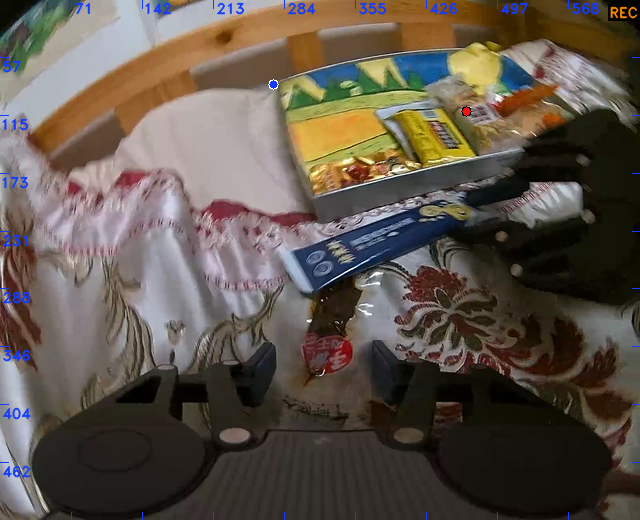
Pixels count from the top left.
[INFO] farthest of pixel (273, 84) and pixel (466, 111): pixel (273, 84)
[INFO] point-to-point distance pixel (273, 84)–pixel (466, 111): 268mm
